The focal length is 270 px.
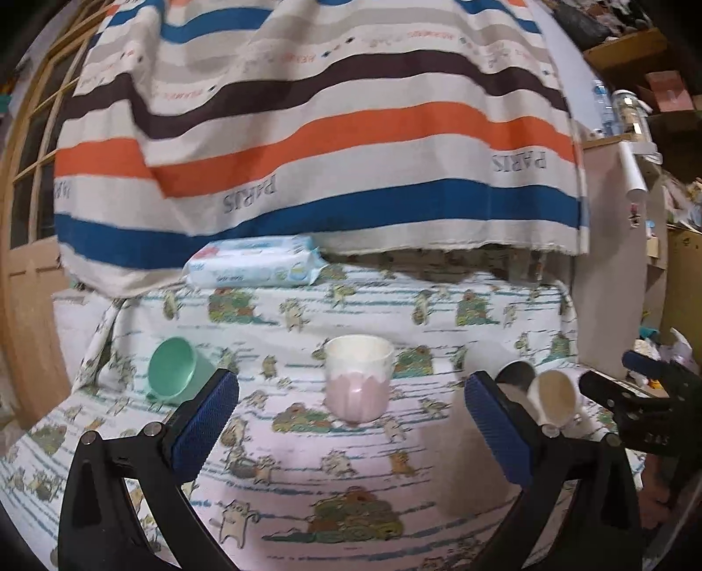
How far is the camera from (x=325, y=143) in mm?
389

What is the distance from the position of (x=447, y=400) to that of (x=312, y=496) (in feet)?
0.783

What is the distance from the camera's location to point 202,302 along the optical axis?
0.356 meters

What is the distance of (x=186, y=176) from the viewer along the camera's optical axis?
0.349 m

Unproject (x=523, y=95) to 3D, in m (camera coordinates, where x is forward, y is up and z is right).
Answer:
(0.328, 0.380, 0.333)

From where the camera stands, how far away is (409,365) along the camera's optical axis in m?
0.434

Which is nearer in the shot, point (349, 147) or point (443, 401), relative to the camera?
point (443, 401)

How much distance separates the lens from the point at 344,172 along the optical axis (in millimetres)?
402

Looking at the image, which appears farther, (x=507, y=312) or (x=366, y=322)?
(x=507, y=312)

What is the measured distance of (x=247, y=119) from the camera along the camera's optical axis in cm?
35.5

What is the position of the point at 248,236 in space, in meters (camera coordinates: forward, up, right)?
(0.450, 0.102, -0.181)

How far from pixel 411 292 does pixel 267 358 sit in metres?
0.241

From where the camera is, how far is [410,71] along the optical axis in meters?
0.339

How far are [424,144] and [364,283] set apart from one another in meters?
0.245

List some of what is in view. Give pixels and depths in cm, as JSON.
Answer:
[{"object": "pink-and-white mug", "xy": [357, 384], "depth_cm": 28.2}, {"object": "green cup", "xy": [173, 369], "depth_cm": 31.7}, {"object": "hanging striped towel", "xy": [307, 132], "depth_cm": 38.7}]

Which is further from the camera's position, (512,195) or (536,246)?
(512,195)

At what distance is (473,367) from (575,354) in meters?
0.338

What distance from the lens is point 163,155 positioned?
1.040ft
